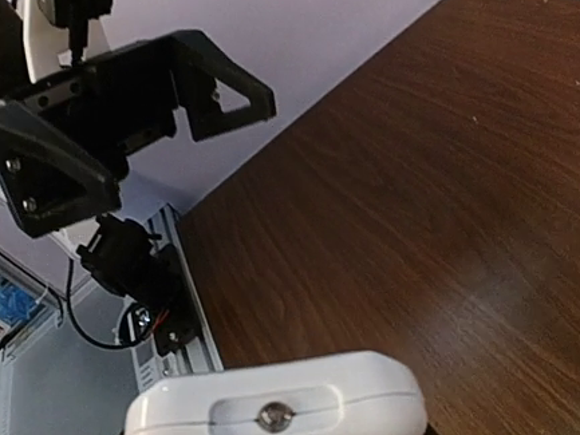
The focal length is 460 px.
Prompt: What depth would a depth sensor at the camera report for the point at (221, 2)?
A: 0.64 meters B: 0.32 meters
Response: A

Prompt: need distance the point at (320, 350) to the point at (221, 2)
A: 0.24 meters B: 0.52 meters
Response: B

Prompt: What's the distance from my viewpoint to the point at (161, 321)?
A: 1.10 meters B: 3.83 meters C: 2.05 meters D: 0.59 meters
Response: D

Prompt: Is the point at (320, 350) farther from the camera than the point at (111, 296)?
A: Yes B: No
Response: B

